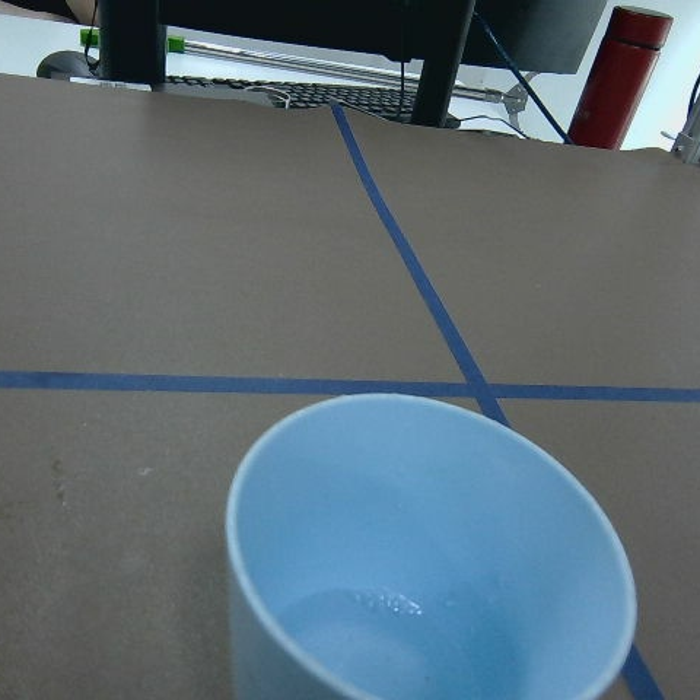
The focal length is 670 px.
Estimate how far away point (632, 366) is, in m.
0.350
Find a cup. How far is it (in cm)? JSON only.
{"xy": [426, 582], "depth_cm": 17.7}
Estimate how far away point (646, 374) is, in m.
0.347
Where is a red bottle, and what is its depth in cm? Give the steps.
Position in the image: (626, 64)
Endpoints: (592, 68), (645, 88)
Size in pixels = √((645 - 592)² + (88 - 68)²) = 57 px
Actual size ≈ 6.1 cm
Depth = focal length · actual size / size in pixels = 670 · 6.1 / 57 = 71.7 cm
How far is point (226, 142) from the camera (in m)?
0.515
